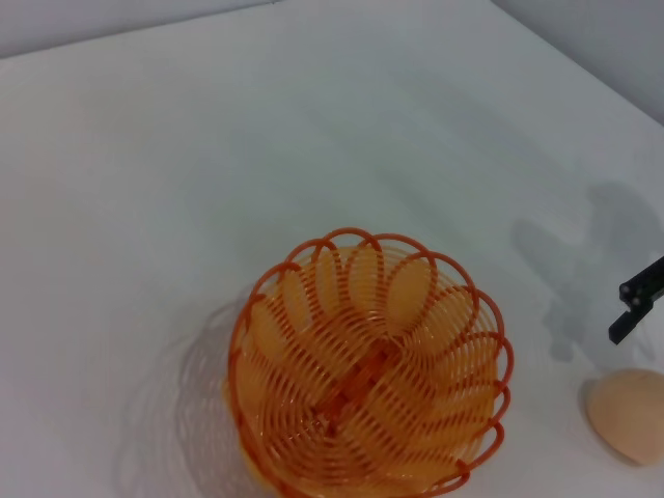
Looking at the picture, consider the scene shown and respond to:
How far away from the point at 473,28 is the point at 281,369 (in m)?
0.59

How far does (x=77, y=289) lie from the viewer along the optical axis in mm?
320

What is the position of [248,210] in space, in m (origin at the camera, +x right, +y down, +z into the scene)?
(-0.049, -0.027, 0.406)

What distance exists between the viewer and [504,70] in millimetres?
719

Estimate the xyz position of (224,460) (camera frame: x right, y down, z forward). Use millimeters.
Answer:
(-46, 96, 292)

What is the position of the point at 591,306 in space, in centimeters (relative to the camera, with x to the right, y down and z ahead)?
(20.2, 4.2, 48.3)

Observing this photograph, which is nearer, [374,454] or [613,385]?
[374,454]

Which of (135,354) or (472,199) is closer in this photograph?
(135,354)

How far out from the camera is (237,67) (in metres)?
0.51

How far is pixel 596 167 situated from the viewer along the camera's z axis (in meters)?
0.65

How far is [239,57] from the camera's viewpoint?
0.52 meters

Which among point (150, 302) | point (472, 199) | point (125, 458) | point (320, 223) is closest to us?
point (125, 458)

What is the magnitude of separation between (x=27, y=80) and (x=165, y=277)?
6.69 inches

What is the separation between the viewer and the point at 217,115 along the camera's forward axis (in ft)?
1.50

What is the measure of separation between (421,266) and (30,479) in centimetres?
22.6

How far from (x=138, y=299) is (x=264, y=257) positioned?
0.08 metres

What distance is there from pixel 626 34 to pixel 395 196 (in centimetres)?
52.5

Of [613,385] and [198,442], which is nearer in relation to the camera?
[198,442]

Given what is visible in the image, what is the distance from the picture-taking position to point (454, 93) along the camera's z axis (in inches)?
24.73

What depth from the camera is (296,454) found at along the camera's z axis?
290 mm

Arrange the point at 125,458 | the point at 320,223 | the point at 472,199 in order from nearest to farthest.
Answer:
1. the point at 125,458
2. the point at 320,223
3. the point at 472,199

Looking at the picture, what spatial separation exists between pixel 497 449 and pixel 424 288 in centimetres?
9.8

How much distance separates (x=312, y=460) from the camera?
0.29 meters
